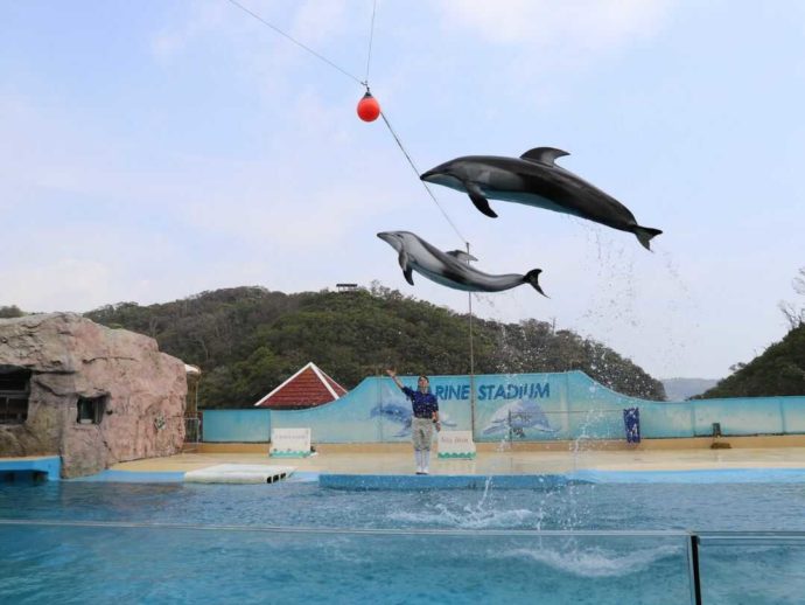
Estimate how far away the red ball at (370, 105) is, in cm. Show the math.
Edge pixels: (368, 92), (368, 122)
True span ≈ 23.2 cm
Span in the image = 122 − 92 = 30 px
Focal length ≈ 690 px
Distance = focal length × true span ÷ span in the image = 690 × 23.2 ÷ 30 = 533.6 cm
